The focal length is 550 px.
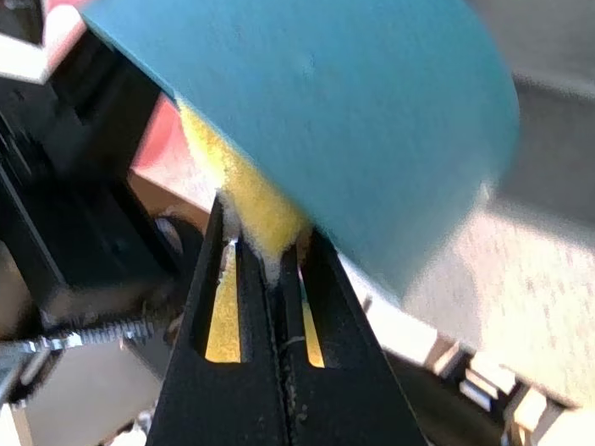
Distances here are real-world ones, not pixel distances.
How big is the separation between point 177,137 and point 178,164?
0.03 meters

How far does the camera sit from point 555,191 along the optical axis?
13.91 inches

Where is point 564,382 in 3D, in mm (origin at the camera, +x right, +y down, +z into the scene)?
(154, 94, 347)

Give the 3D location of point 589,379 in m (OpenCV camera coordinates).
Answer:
(0.163, 0.089, 0.337)

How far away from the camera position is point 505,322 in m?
0.36

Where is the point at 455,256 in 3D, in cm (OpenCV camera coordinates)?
(9.6, 2.1, 35.9)

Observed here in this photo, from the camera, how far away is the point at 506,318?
0.35 m

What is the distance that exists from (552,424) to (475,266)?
95.5 centimetres

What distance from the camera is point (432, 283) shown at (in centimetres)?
37.9

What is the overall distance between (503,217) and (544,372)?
0.328 feet

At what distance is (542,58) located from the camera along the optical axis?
1.565 feet

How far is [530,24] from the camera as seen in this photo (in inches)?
18.57

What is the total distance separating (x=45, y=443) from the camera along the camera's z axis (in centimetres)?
159.1

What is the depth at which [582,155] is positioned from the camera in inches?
15.64

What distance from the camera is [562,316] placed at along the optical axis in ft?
1.09
